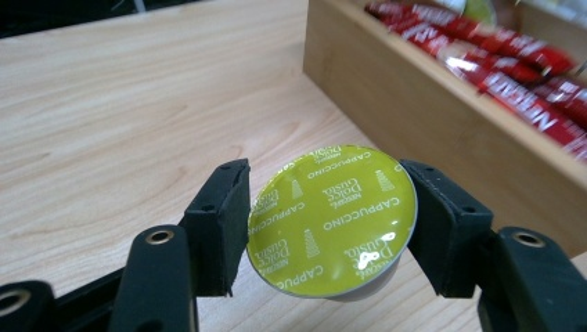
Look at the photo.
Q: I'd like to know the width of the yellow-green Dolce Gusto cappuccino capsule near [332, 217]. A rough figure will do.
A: Approximately 2 in
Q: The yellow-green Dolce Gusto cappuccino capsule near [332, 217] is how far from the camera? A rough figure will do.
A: Approximately 3 in
